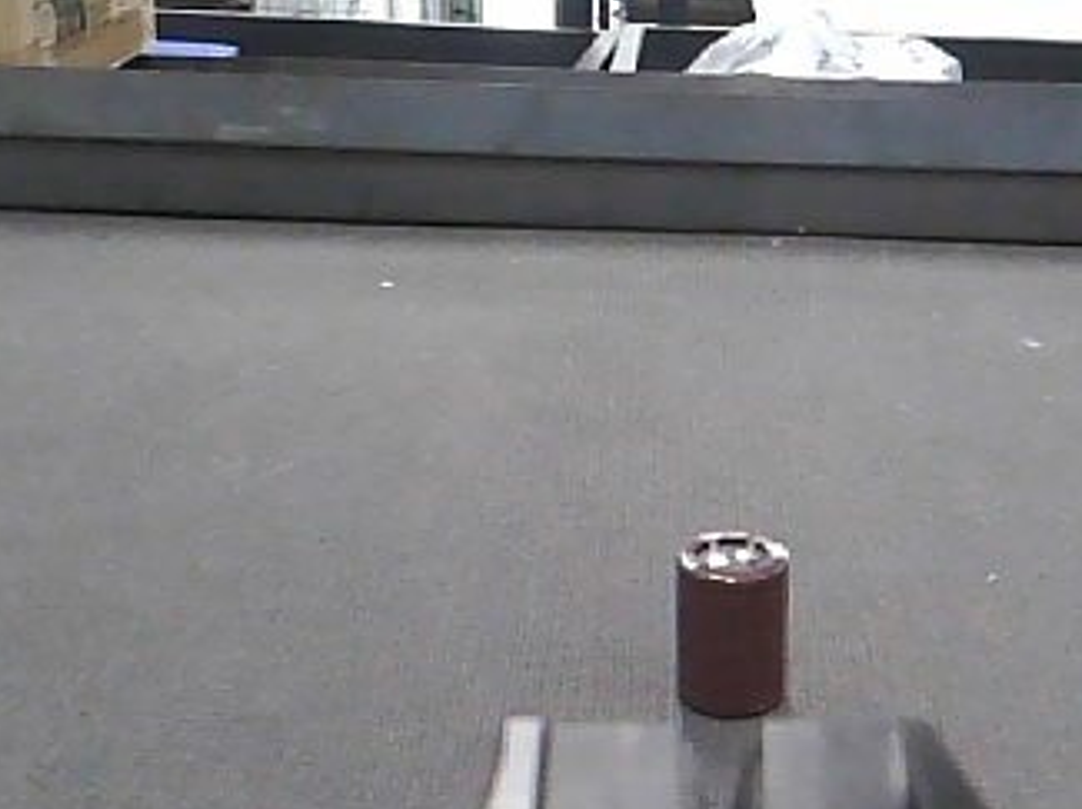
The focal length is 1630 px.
How wide is the cylindrical capacitor near 727,624 where the fingers would close on it, in mm?
29 mm
I'd like the real length of the cylindrical capacitor near 727,624, please. Report lengths in mm.
49 mm
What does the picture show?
A gripper is facing a small dark reddish-brown cylinder standing on a gray surface, with a dark raised edge and some clutter behind it.
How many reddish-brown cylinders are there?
There is one reddish-brown cylinder.
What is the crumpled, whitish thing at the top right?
It looks like a plastic bag.
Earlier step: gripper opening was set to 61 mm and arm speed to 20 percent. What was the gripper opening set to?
61 mm
